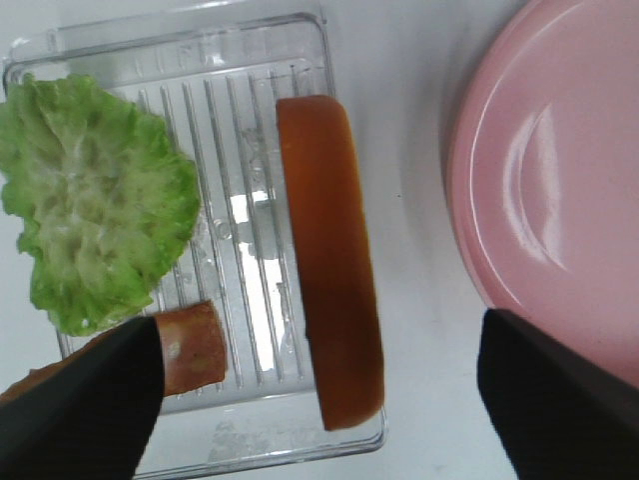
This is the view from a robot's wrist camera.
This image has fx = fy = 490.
Operator: which direction should the robot hand go, and how much, to face the tray near 210,67 straight on
Use a full sentence.
Robot: Lining up the fingers on the tray near 210,67 means moving them 52 millimeters to the left and 55 millimeters up.
Operator: What's the straight-line gap from fingertip to the plate near 544,159? Use a full sentence.
Robot: The Euclidean distance from the gripper fingertips to the plate near 544,159 is 183 millimeters.
Operator: How much approach distance remains between the fingertips and the bread near 316,140? Use a full sentence.
Robot: The along-axis distance from the fingertips to the bread near 316,140 works out to 18 millimeters.
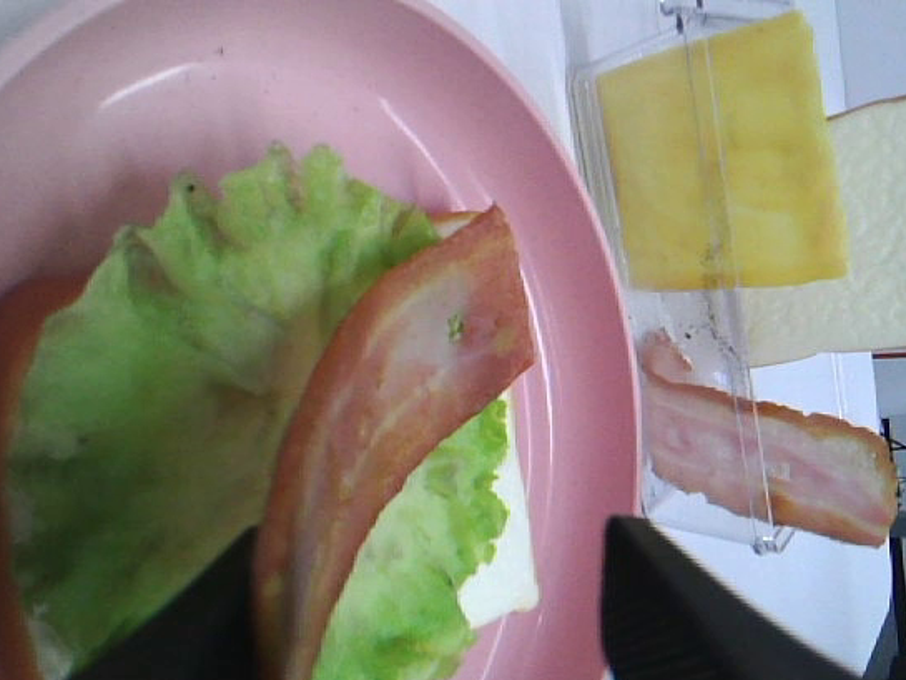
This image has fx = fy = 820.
Operator: which direction should the robot hand go, and how much, to face the strip near 434,341 straight on
Use a full sentence.
Robot: Lining up the fingers on the strip near 434,341 means moving them 0 millimeters to the left and 14 millimeters up.
Operator: What's the straight-line gap from fingertip to the plate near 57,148? Use a full sentence.
Robot: The Euclidean distance from the gripper fingertips to the plate is 94 millimeters.
Operator: How much approach distance remains between the fingertips and the strip near 434,341? Use a full sentence.
Robot: The along-axis distance from the fingertips to the strip near 434,341 works out to 64 millimeters.
